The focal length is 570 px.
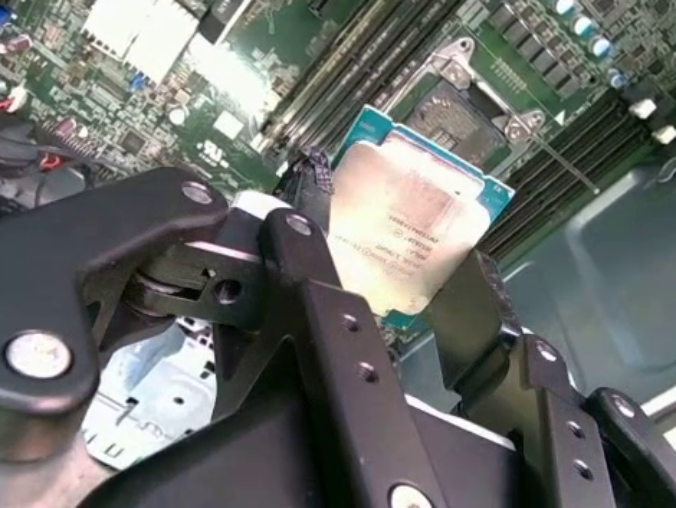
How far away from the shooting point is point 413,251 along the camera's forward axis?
0.510 ft

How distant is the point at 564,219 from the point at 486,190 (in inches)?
8.40

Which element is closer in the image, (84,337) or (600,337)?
(84,337)

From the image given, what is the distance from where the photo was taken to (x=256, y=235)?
4.61 inches

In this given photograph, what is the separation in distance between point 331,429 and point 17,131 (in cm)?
33.0

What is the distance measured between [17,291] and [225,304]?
0.139 feet

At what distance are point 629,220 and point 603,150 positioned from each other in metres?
0.042

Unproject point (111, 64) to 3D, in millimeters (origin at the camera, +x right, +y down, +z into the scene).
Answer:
(-120, -101, 308)

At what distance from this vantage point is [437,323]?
158mm

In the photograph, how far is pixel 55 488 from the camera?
6.3cm

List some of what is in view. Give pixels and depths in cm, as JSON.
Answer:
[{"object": "cpu", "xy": [422, 212], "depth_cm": 14.9}]

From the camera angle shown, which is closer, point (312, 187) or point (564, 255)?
point (312, 187)

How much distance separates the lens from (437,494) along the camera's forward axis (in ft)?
0.218

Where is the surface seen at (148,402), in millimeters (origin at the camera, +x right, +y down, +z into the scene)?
(-110, 87, 331)

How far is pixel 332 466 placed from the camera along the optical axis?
67 millimetres

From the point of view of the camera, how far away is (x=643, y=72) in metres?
0.292

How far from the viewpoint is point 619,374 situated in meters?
0.246

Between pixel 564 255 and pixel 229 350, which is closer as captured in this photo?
pixel 229 350
